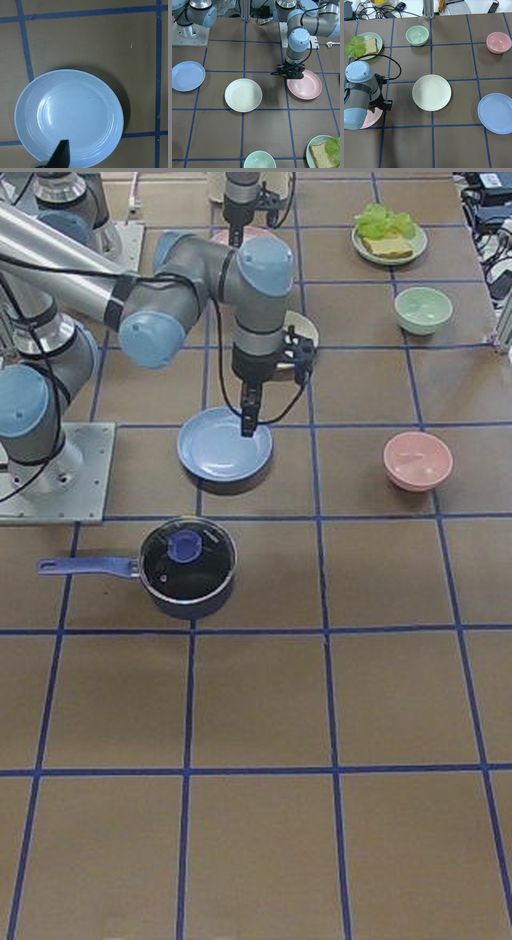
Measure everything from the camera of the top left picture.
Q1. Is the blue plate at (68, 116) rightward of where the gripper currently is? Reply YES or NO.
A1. NO

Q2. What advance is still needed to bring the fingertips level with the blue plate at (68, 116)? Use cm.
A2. about 15.8 centimetres

